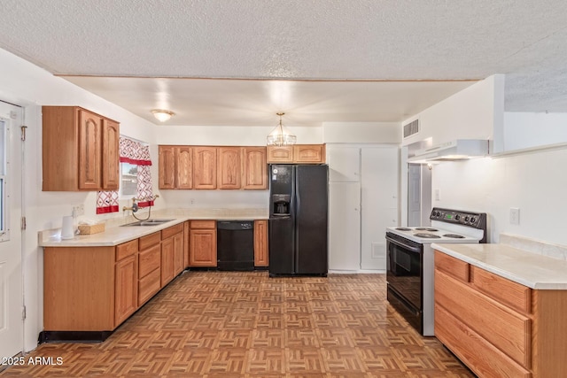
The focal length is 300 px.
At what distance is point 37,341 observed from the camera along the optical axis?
2566 mm

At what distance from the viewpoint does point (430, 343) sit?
2.61 metres

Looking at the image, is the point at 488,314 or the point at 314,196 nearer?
the point at 488,314

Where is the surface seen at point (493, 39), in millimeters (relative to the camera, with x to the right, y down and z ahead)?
(1428, -1021, 2039)

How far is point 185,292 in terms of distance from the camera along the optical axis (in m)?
3.89

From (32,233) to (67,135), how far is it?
882 mm

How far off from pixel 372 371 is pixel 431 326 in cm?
85

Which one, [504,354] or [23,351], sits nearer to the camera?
[504,354]

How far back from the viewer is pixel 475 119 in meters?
2.87

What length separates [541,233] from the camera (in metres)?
2.21

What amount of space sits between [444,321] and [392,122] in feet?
10.3

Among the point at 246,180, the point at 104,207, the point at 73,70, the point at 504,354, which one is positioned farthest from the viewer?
the point at 246,180

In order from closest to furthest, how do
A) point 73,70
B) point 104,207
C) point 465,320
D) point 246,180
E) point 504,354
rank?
point 504,354
point 465,320
point 73,70
point 104,207
point 246,180

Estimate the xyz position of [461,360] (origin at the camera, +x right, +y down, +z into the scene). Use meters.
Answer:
(1.31, 1.27, 2.21)

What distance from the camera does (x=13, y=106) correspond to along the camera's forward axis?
2420 millimetres

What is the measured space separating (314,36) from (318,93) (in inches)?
48.0

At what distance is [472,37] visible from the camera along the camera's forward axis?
2.02 m

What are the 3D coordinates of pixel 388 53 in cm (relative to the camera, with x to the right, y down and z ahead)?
(79, -102, 226)

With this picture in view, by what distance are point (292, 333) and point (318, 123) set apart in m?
3.17

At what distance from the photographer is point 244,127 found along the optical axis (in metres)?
5.12

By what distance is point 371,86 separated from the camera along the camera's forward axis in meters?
3.02

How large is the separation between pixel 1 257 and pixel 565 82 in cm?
518

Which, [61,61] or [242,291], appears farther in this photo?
[242,291]
